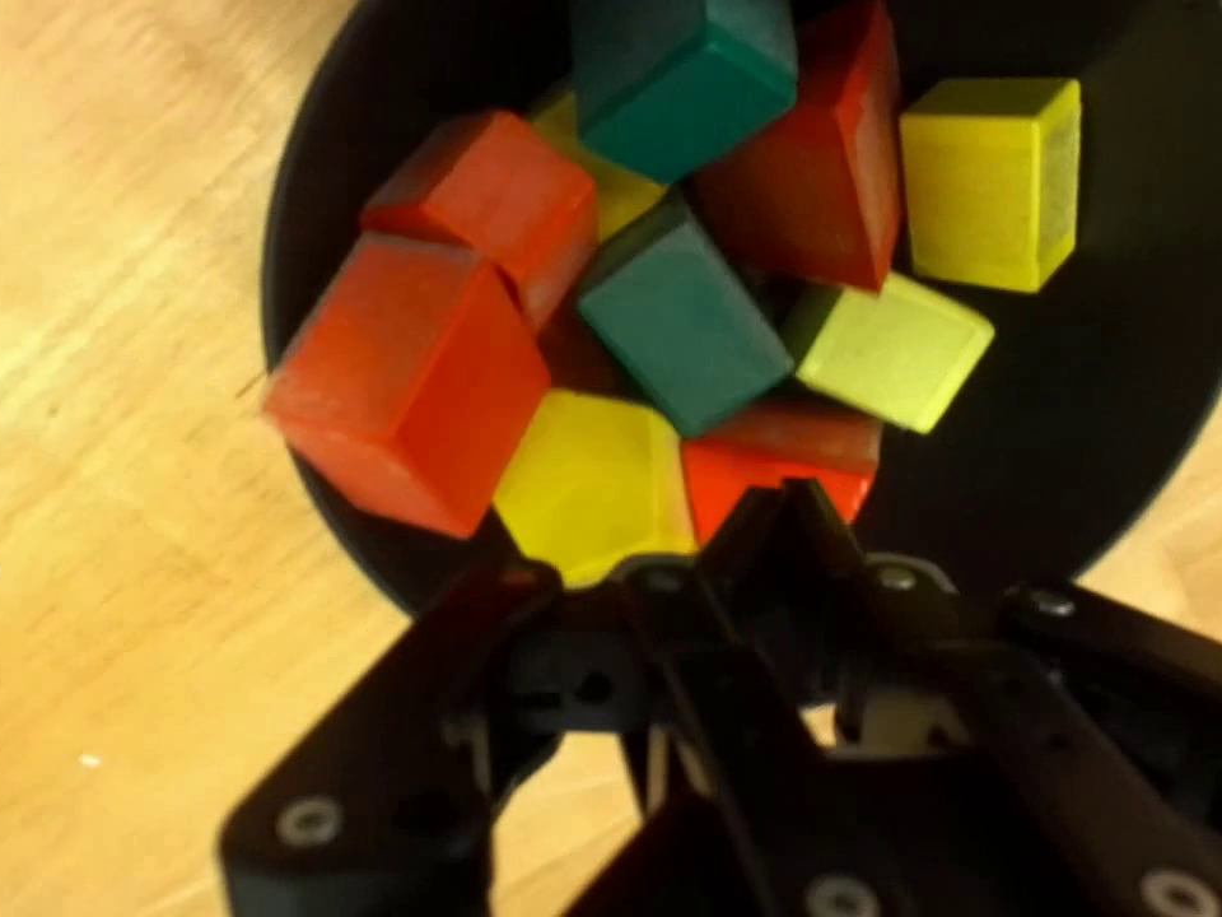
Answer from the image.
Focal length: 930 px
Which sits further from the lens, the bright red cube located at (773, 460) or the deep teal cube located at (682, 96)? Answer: The bright red cube.
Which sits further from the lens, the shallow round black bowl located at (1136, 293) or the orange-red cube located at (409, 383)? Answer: The shallow round black bowl.
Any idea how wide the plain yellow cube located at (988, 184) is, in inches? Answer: About 1.3 in across.
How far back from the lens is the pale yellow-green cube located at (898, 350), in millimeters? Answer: The depth is 196 mm.
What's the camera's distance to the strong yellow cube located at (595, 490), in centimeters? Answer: It's 19.5 cm away.
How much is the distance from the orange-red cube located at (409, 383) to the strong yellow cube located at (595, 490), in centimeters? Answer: The distance is about 5.7 cm.
